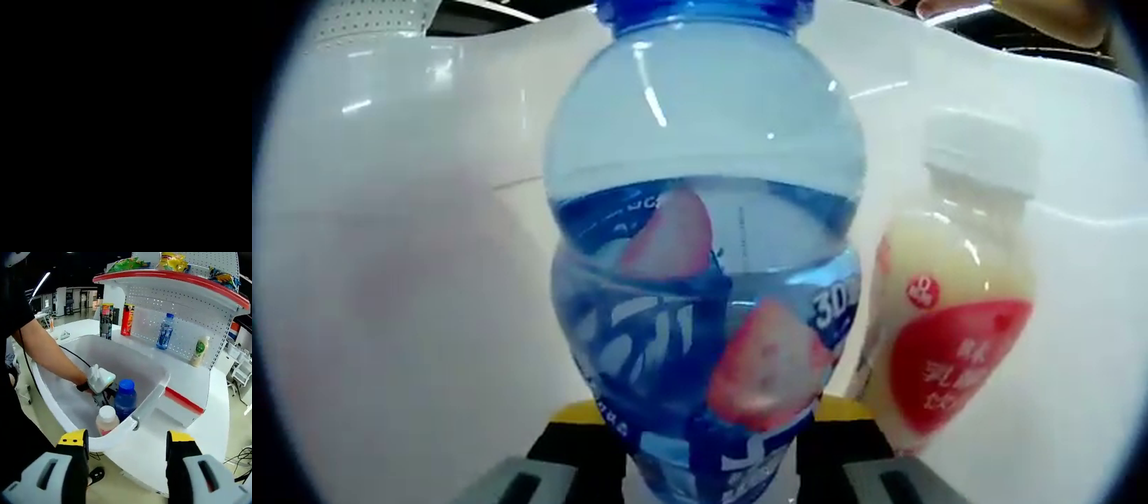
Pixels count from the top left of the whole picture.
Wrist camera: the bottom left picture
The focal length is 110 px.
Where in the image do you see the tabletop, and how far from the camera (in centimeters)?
(202, 425), 40.5 centimeters

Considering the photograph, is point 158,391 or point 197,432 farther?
point 197,432

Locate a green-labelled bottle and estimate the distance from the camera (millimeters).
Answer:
(198, 351), 442 millimeters

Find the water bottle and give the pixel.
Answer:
[125, 399]

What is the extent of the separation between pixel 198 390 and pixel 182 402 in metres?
0.10

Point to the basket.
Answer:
[60,404]

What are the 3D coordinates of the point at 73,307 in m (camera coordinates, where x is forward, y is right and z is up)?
(5.246, -3.292, 4.403)

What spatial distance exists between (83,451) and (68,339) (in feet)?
3.87

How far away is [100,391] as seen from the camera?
0.32 meters

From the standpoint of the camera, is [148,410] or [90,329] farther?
[90,329]

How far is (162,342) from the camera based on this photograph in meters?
0.55

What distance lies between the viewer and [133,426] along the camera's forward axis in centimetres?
17.3

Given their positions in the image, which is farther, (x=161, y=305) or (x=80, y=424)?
(x=161, y=305)

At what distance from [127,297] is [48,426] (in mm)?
1504

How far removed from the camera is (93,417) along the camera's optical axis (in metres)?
0.41

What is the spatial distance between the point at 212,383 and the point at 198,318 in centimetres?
52.7

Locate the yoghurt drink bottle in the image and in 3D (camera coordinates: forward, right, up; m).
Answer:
[107, 419], at (0.234, -0.042, -0.092)

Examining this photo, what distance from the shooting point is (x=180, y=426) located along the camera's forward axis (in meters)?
0.41

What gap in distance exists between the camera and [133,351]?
37.9 centimetres

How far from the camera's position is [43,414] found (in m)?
1.07

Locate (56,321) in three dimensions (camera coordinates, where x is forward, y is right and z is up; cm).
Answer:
(452.6, -376.1, 303.5)

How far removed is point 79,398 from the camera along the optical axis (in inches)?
18.44
